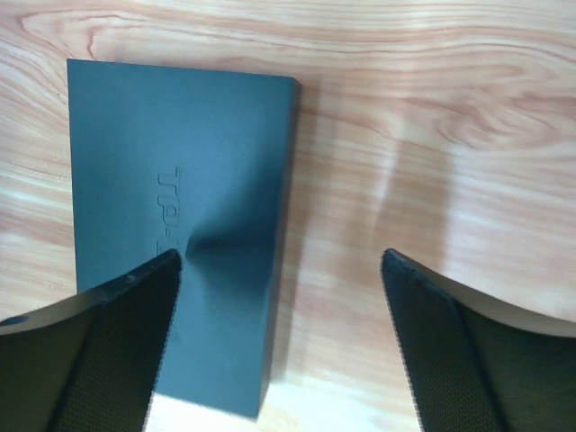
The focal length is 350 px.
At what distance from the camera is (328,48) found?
5.92 inches

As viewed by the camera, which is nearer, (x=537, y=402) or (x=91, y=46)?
(x=537, y=402)

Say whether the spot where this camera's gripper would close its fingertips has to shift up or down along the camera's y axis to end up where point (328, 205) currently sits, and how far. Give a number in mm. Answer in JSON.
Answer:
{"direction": "up", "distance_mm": 24}

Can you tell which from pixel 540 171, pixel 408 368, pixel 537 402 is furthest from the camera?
pixel 540 171

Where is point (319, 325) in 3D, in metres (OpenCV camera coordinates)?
(0.019, 0.057, 0.180)

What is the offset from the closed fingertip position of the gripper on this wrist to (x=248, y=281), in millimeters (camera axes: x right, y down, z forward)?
(-15, 10, 7)

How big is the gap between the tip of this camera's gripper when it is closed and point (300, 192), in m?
0.037

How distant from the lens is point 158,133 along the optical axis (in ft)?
0.487

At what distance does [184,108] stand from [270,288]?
0.085m

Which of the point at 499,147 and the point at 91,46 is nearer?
the point at 499,147

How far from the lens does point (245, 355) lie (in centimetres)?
16.5

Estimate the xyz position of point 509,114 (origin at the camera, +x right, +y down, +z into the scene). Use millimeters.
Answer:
(93, -41, 141)

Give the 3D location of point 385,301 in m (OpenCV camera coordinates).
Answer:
(0.050, 0.042, 0.170)

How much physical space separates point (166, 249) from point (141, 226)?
16 millimetres

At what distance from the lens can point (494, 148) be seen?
0.145m

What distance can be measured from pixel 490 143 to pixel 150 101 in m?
0.144

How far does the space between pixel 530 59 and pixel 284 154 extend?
0.341ft

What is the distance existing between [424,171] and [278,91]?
0.073 m

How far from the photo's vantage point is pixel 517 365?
6.5 centimetres

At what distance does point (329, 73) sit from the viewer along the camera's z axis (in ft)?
0.500

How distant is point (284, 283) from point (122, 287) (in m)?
0.092

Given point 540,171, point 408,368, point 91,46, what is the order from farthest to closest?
point 91,46
point 540,171
point 408,368

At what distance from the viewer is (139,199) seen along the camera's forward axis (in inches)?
6.21

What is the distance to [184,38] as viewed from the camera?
0.162 metres

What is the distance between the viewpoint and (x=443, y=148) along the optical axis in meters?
0.150

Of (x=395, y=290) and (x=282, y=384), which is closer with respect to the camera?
(x=395, y=290)

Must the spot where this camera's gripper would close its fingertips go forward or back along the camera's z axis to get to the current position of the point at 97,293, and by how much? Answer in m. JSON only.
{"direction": "back", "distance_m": 0.053}
